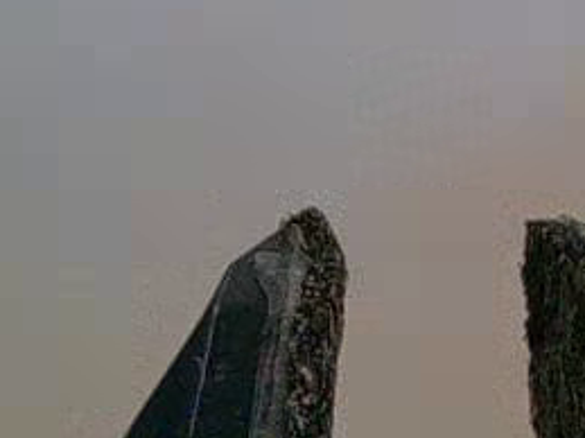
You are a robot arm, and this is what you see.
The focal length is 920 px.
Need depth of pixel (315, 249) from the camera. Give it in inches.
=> 3.8 inches
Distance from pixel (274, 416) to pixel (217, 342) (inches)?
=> 0.4 inches
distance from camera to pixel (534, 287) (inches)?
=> 4.1 inches
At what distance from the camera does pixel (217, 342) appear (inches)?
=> 3.3 inches
